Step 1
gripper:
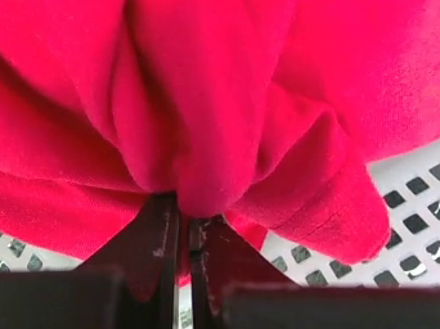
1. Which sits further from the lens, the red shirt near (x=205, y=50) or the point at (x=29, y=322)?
the red shirt near (x=205, y=50)
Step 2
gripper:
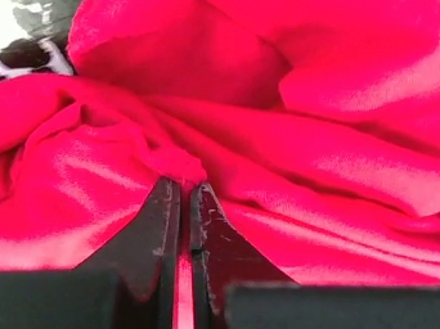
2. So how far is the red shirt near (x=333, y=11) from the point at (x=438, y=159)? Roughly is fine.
5 cm
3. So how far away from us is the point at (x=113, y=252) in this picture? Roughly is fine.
9 cm
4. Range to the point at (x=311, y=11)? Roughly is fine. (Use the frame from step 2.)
14 cm
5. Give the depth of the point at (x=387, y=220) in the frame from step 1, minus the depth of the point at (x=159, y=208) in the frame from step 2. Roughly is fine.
3 cm
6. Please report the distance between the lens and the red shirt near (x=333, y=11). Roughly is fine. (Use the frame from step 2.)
14 cm
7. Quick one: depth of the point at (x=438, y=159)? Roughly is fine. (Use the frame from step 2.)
15 cm
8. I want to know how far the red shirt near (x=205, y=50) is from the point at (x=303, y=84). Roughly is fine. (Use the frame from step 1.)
4 cm
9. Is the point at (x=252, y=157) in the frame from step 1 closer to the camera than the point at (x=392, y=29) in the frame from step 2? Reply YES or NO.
YES
